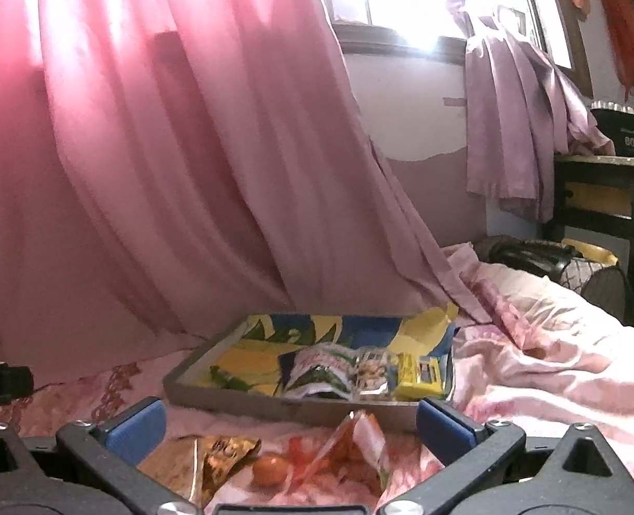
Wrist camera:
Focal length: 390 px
is pixel [459, 75] more distant from the lens than pixel [272, 195]
Yes.
Who is nearer to the camera, pixel [154, 242] or pixel [552, 162]?
Pixel [154, 242].
Between pixel [224, 450] and pixel [199, 239], what's closest to the camera?
Pixel [224, 450].
